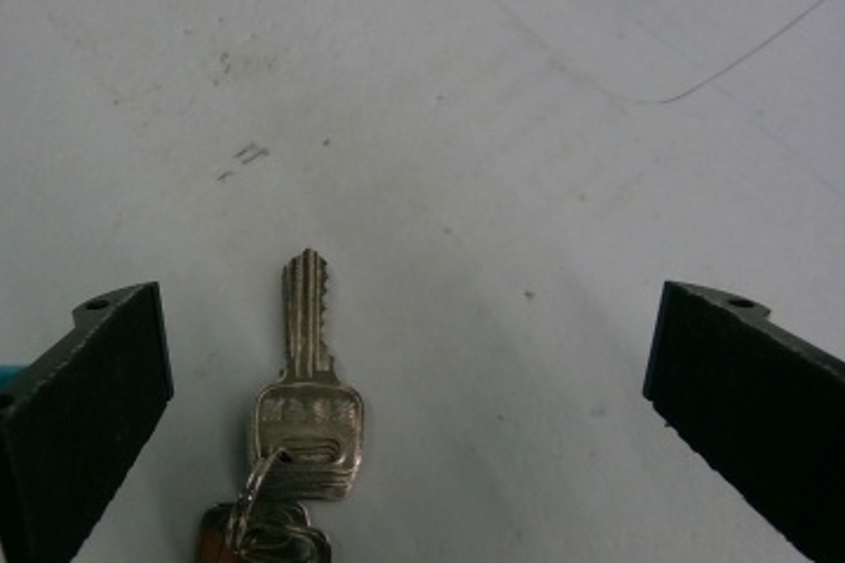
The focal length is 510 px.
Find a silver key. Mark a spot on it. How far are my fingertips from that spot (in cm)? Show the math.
Where the fingertips would meet: pixel (391, 310), depth ≈ 11.2 cm
Silver key: pixel (308, 407), depth ≈ 11.0 cm
Ahead = object depth − fingertip depth = 11.0 − 11.2 = -0.2 cm
Right of the fingertips ≈ -1.8 cm
Down from the fingertips ≈ 2.1 cm
Straight-line distance = √(ahead² + right² + down²) = √((-0.2)² + (-1.8)² + 2.1²) = 2.8 cm
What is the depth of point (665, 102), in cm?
16.0
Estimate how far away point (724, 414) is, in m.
0.077
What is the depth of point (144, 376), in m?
0.085
